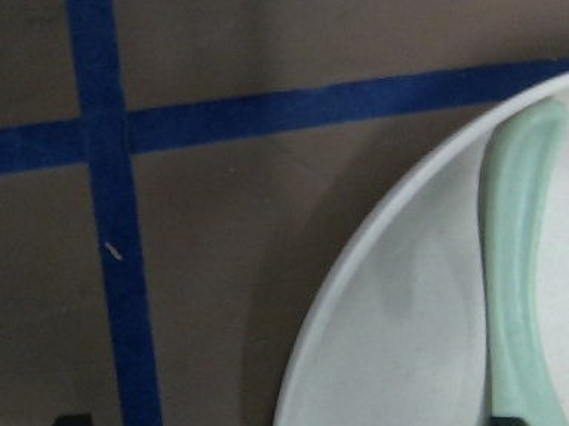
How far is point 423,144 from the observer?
193 millimetres

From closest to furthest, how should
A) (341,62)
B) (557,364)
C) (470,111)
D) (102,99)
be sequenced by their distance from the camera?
1. (102,99)
2. (341,62)
3. (470,111)
4. (557,364)

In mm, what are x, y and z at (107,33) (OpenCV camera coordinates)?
(-40, -40, 151)

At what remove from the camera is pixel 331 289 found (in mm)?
174

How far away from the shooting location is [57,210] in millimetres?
154

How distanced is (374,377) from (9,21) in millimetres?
133

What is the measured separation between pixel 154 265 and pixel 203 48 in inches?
2.12

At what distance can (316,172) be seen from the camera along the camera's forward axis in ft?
0.592

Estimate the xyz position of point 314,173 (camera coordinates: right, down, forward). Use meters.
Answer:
(0.008, -0.010, 0.180)

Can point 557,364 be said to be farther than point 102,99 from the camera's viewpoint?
Yes

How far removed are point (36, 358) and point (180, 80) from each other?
75mm

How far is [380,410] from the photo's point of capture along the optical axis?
20.2 cm

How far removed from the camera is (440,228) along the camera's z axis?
0.639 ft

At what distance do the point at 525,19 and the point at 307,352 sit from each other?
110 mm

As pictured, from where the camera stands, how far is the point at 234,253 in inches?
6.90

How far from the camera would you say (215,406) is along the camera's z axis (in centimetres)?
18.2

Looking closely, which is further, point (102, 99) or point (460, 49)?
point (460, 49)

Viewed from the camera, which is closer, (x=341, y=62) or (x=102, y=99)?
(x=102, y=99)

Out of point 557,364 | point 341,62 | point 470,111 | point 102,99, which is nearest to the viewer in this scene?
point 102,99

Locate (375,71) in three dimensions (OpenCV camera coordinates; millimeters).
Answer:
(23, -37, 182)

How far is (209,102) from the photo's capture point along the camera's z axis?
0.164m

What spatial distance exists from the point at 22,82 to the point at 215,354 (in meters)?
0.083
